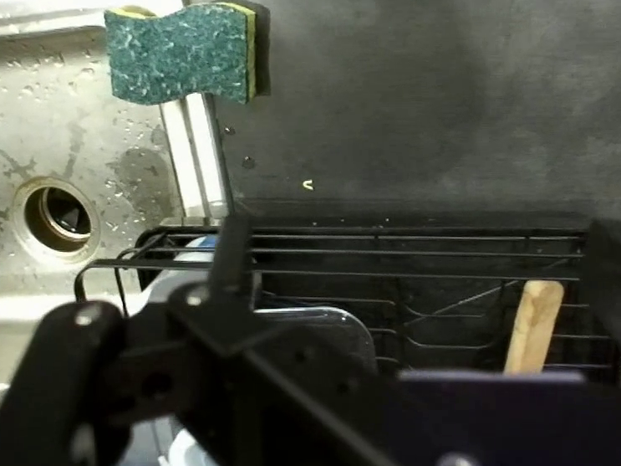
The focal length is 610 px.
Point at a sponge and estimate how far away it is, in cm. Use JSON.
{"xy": [184, 53], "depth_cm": 45.2}
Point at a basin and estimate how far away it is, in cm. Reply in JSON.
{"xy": [58, 168], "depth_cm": 70.9}
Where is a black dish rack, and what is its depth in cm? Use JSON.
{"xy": [429, 281], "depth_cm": 48.2}
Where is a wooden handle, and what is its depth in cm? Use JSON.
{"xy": [544, 291], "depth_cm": 42.6}
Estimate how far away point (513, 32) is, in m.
0.436
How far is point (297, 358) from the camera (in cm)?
9.1
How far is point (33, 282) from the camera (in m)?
0.777
